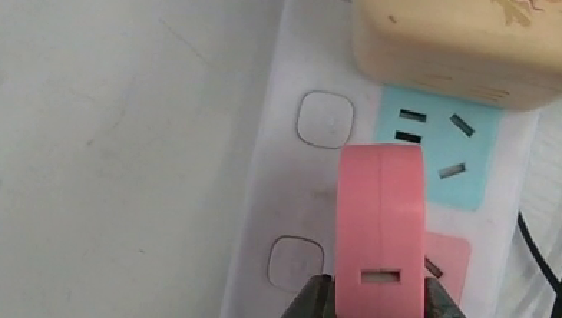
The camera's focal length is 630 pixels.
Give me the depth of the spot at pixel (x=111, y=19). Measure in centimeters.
Somewhere near 26.7 cm.
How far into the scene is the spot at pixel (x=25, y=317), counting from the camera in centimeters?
Estimated at 25.9 cm.
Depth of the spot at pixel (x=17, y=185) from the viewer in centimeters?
Somewhere near 26.8 cm.
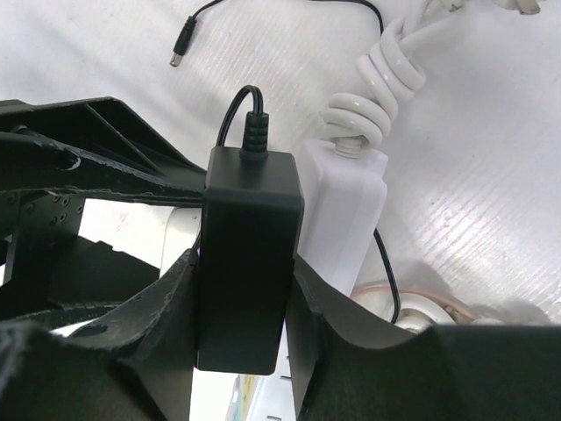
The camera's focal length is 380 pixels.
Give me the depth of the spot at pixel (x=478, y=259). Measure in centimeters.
Somewhere near 23.3 cm.
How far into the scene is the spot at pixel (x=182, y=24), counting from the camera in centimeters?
Estimated at 25.5 cm.
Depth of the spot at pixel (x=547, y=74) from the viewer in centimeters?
Somewhere near 20.4 cm.
